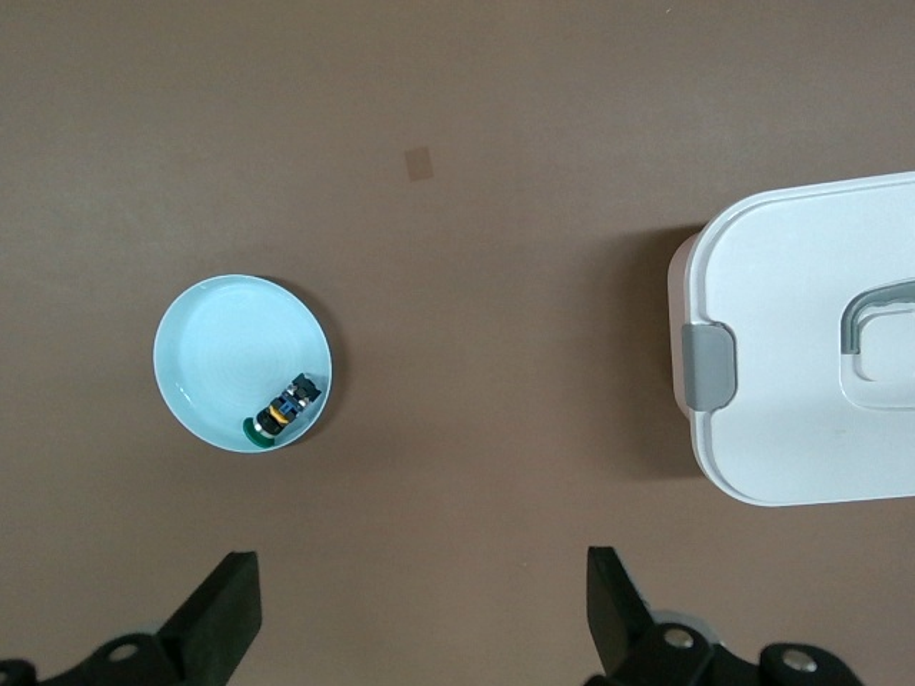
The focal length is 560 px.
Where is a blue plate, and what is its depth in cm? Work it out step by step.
Pixel: (236, 336)
Endpoints: (177, 298), (308, 430)
Apparent size = √((308 - 177)² + (430 - 298)²) = 186 px
Physical size ≈ 18.8 cm
Depth = focal length · physical size / apparent size = 560 · 18.8 / 186 = 56.6 cm
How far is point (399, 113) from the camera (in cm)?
52.8
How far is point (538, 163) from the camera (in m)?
0.530
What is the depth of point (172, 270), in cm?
56.6
